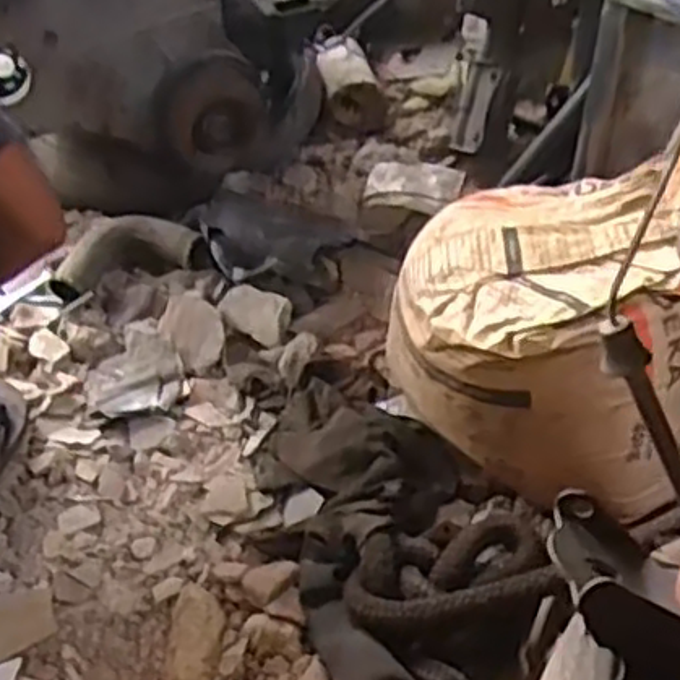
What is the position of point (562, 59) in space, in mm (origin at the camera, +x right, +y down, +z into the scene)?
(328, -412, 1488)

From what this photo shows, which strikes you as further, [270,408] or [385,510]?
[270,408]

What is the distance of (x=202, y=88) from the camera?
51.64 inches

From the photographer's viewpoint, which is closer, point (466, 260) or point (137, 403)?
point (466, 260)

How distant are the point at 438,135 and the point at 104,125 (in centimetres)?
51.0

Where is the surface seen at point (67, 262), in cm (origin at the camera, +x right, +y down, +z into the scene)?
(-38.0, -10.6, 133.6)

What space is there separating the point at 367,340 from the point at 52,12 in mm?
552

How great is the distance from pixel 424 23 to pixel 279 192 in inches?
24.62

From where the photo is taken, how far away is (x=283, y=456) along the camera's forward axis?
1018 mm

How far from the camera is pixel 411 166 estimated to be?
1.476 m

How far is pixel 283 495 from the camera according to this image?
3.217 feet

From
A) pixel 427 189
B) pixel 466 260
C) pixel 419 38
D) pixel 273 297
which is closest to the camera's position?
pixel 466 260

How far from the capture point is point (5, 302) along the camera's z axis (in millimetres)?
1306

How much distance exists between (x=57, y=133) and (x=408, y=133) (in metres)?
0.539

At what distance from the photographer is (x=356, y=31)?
1707 mm

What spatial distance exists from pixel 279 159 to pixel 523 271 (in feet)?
2.373

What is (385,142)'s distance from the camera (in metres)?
1.545

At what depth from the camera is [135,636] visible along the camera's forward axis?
2.807 feet

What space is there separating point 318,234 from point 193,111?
9.14 inches

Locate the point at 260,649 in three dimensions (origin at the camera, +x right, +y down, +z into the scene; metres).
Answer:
(-0.071, 0.277, 0.829)

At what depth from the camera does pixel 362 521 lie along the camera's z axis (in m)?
0.855

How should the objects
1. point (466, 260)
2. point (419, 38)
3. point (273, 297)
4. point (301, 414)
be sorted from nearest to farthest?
point (466, 260), point (301, 414), point (273, 297), point (419, 38)

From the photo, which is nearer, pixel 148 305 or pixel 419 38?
pixel 148 305
